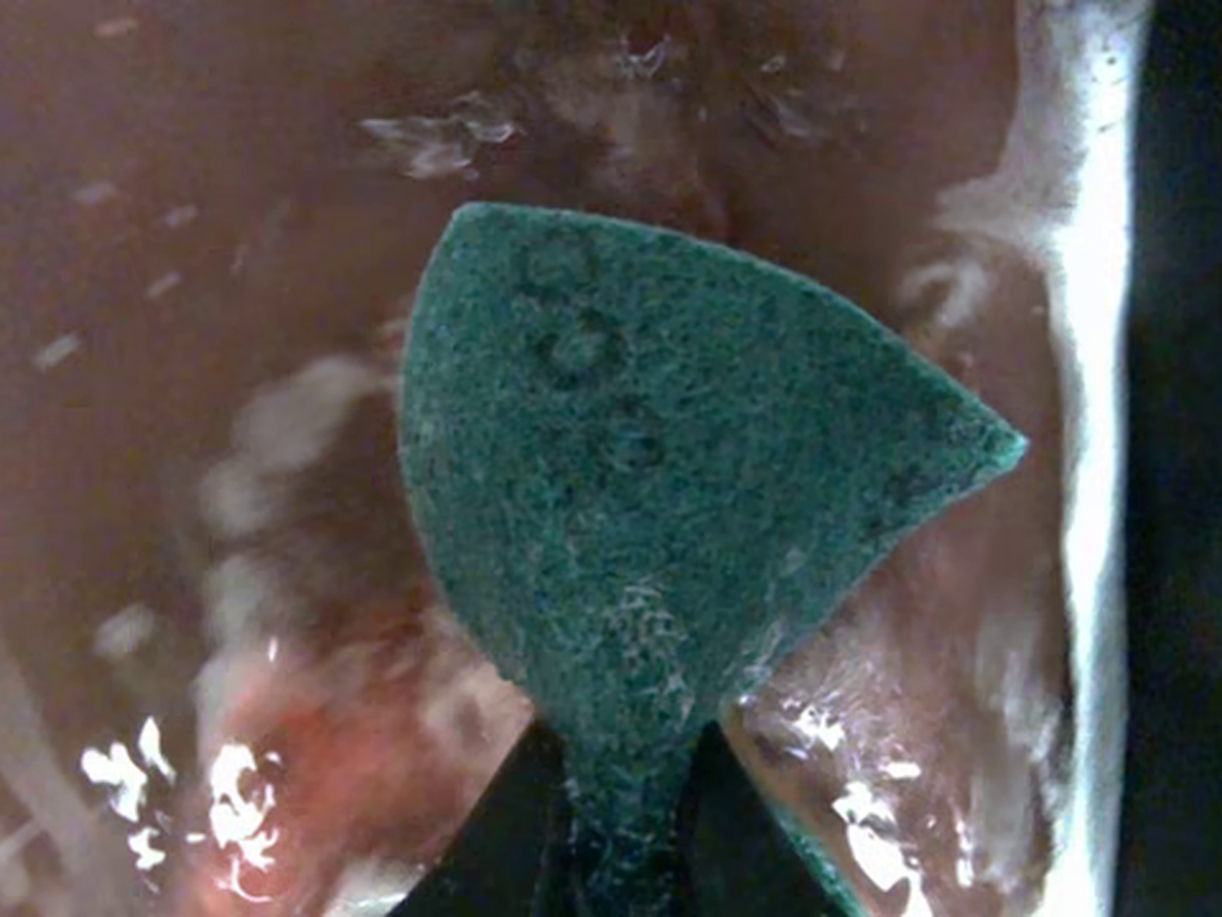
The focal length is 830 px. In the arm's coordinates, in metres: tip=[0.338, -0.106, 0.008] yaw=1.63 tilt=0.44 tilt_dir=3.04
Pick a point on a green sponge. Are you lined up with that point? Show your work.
Green sponge: at (668, 533)
Spot straight below the gripper: (614, 753)
Gap right in the image ≈ 0.005 m
Gap up in the image ≈ 0.027 m
Image right, in the arm's axes = (cos(yaw), sin(yaw)) = (cos(1.63), sin(1.63)) = (-0.059, 0.998)
Image up, in the arm's axes = (-sin(yaw), cos(yaw)) = (-0.998, -0.059)
Move = gap right * image right + gap up * image up = 0.005 * (-0.059, 0.998) + 0.027 * (-0.998, -0.059) = (-0.027, 0.003) m
Goal = tip + move = (0.338, -0.106) + (-0.027, 0.003) = (0.311, -0.103) m
Length of the move = sqrt((-0.027)^2 + 0.003^2) = 0.027 m
Lined up (within 0.02 m)? 0.027 >= 0.02, so no
